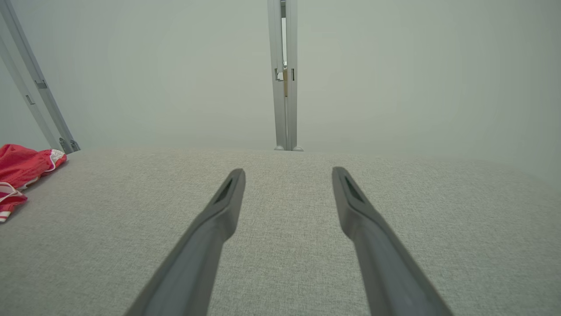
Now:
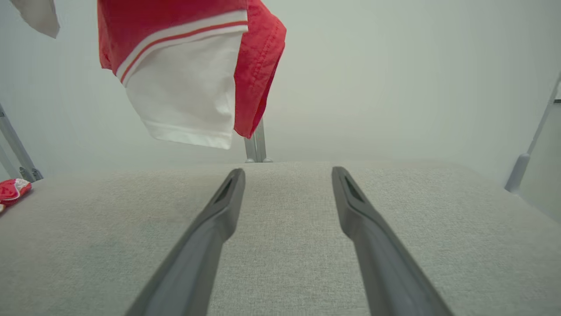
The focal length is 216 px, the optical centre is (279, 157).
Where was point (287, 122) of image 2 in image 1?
[323, 110]
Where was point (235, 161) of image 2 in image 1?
[266, 146]
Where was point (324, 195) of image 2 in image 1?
[372, 195]
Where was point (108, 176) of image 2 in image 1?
[139, 153]
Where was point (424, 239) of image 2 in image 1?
[499, 260]
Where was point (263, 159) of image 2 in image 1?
[293, 147]
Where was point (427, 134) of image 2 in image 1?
[482, 133]
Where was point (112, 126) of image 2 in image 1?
[146, 103]
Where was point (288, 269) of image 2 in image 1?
[334, 279]
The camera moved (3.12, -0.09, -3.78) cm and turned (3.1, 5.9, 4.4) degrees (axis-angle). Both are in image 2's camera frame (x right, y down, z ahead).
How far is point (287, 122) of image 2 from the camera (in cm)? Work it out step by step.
Same point in image 1: (323, 110)
Lens distortion: small
Corrected for the turn = (323, 110) rotated by (-3.1, -5.9, -4.4) degrees = (297, 120)
Parallax in x = 297 - 287 = 10 px
Pixels from centre = 297 - 279 = 18 px
Depth = (focal length * move right - pixels from centre * move ahead) / parallax = (216 * 3.12 - 18 * (-3.78)) / 10 = (673.92 - (-68.04)) / 10 = 741.96 / 10 = 74.2 cm
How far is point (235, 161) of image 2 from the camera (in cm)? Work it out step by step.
Same point in image 1: (266, 146)
Lens distortion: small
Corrected for the turn = (266, 146) rotated by (-3.1, -5.9, -4.4) degrees = (243, 160)
Parallax in x = 243 - 235 = 8 px, too small to triangulate
Estimated depth ≈ 83.2 cm
